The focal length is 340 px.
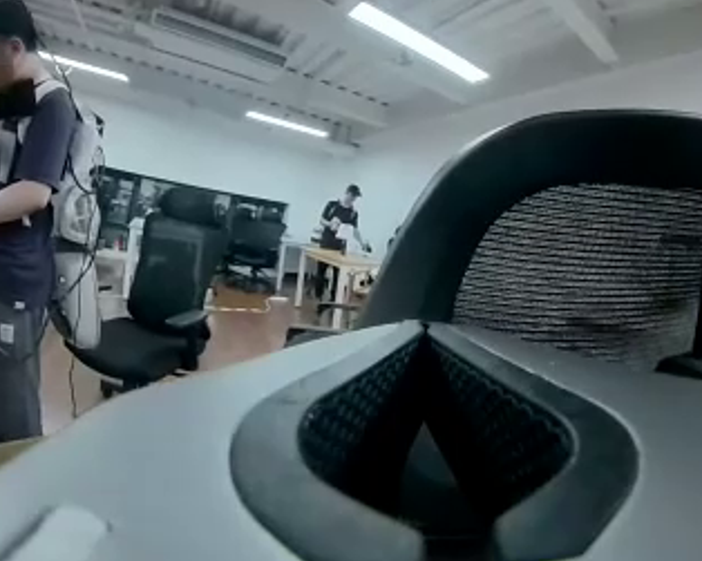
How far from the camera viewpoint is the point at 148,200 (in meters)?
4.422

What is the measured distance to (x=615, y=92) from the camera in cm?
183.5

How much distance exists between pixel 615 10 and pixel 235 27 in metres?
3.565

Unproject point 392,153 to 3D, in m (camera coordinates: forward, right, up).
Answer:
(4.503, 0.557, 1.780)

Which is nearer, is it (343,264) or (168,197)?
(168,197)

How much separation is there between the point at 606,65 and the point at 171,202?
3171mm

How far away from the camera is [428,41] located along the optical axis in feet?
5.573

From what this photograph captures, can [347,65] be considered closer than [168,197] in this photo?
No

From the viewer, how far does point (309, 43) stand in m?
2.911

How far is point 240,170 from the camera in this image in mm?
4694

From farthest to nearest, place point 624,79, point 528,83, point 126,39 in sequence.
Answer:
point 126,39 → point 528,83 → point 624,79

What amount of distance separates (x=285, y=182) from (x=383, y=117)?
1798 millimetres

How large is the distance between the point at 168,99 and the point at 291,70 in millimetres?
1822

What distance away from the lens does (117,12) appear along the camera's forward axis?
245.9 cm

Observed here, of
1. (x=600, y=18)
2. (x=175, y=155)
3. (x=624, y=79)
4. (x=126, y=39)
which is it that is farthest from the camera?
(x=175, y=155)

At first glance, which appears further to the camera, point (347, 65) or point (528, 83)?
point (347, 65)

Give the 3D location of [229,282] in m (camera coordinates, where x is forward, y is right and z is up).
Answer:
(4.904, -1.714, -0.081)

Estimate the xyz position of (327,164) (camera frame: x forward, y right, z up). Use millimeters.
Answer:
(5016, -402, 1754)

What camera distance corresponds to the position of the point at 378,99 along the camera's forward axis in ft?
13.847

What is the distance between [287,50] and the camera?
3.145 meters

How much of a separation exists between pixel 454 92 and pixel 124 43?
3.821 m

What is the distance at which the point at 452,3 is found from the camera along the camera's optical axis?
6.150ft

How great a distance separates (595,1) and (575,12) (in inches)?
16.28
